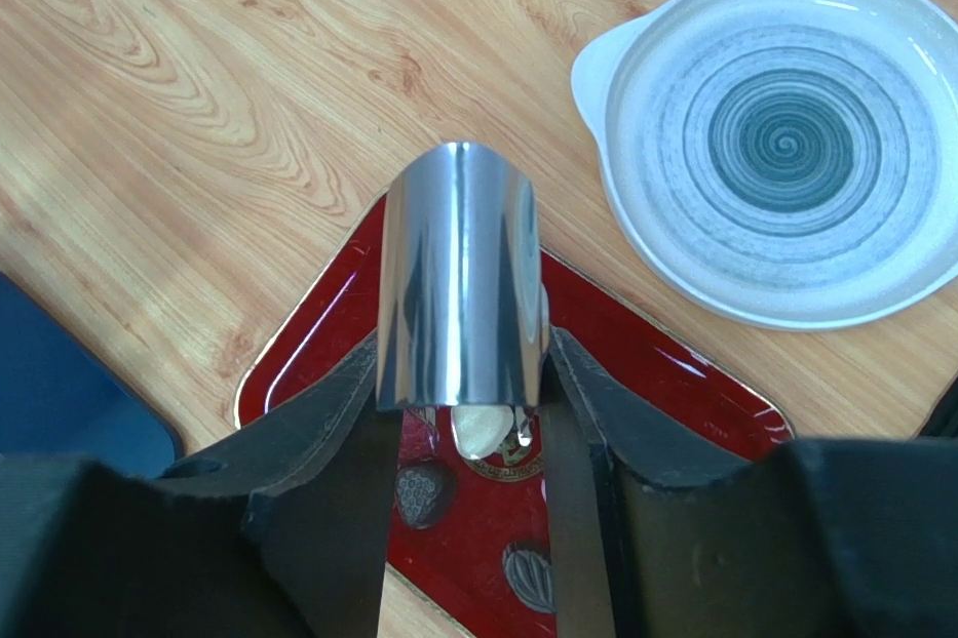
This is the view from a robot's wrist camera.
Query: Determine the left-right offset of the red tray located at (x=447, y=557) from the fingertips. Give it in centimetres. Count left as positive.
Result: 0.9
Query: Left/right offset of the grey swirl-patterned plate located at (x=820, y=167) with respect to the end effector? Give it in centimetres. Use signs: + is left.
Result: -17.5
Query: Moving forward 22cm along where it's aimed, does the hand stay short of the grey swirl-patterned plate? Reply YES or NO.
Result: NO
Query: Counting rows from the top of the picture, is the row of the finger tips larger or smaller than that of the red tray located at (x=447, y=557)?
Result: smaller
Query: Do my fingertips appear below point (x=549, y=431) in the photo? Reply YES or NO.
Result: NO
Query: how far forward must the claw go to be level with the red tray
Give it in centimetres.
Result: 1.3
